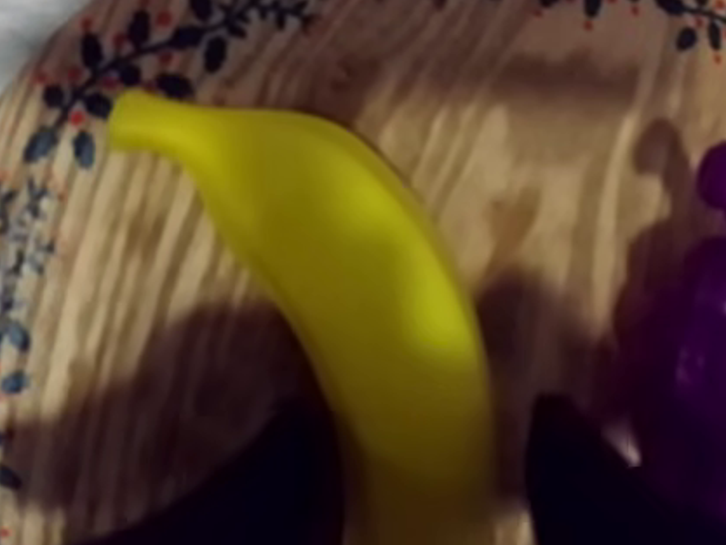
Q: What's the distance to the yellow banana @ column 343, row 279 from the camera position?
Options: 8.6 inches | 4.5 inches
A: 4.5 inches
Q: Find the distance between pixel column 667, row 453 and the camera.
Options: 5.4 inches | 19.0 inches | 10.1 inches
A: 5.4 inches
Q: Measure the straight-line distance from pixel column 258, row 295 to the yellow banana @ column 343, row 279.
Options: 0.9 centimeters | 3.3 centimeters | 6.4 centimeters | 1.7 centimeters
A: 3.3 centimeters
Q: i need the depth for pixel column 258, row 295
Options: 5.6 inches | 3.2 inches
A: 5.6 inches
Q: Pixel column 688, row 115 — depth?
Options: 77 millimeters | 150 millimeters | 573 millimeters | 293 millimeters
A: 150 millimeters
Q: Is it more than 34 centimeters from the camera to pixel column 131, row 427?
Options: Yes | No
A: No
